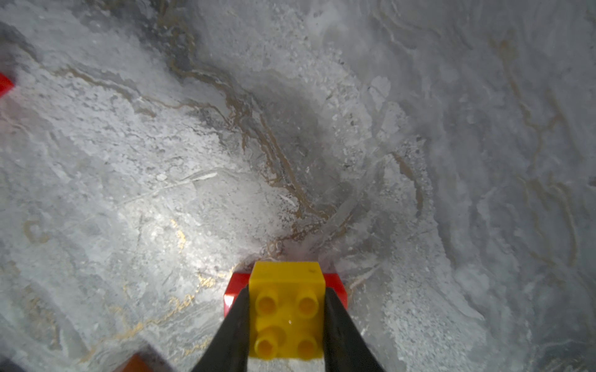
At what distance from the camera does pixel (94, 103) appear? roughly 4 inches
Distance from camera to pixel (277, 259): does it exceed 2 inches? yes
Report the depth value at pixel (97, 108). roughly 4 inches
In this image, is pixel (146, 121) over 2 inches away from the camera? yes
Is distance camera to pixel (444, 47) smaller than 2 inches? no
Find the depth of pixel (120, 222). roughly 4 inches
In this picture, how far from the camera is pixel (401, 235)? roughly 5 inches
